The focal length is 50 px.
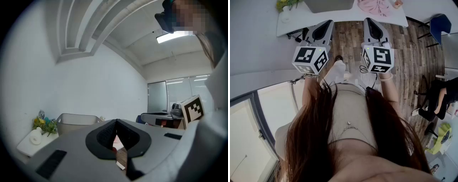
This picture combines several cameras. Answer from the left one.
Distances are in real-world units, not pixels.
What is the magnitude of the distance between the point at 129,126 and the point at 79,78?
3.010ft

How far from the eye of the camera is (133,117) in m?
1.546

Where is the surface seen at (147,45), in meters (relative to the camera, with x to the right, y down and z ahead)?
(1.369, -1.907, 1.611)

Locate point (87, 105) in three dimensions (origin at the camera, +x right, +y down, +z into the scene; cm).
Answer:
(-43.0, 21.7, 78.5)

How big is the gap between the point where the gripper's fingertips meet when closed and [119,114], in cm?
120.2

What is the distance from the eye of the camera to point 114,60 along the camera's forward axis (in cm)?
126.6

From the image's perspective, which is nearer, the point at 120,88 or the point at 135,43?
the point at 120,88

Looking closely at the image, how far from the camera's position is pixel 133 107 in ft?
5.182

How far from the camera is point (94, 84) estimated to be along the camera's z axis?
2.920 feet

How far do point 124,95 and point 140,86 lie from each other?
3.578 feet

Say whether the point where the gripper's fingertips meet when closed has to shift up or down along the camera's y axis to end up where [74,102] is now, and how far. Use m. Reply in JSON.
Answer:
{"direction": "down", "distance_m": 0.104}

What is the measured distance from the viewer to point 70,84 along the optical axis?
2.143 ft

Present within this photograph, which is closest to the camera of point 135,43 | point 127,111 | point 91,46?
point 91,46

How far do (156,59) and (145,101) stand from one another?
225.8 cm

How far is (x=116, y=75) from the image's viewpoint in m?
1.249

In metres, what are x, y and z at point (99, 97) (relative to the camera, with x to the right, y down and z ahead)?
(-0.273, 0.110, 0.926)

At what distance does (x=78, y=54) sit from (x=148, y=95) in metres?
3.094

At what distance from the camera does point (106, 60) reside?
3.633 feet

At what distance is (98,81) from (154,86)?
273.4 cm

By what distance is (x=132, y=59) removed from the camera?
2.189 meters

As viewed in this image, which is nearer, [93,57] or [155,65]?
[93,57]

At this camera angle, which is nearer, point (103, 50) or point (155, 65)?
point (103, 50)

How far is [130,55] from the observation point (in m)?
2.077

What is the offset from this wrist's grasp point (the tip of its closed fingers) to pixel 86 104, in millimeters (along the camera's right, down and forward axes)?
(-447, 146, 669)

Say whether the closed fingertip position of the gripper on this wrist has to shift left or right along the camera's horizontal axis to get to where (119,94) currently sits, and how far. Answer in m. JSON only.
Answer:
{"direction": "right", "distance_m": 0.116}

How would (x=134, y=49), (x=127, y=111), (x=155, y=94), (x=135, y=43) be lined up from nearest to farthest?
(x=127, y=111), (x=135, y=43), (x=134, y=49), (x=155, y=94)

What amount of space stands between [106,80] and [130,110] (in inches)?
42.43
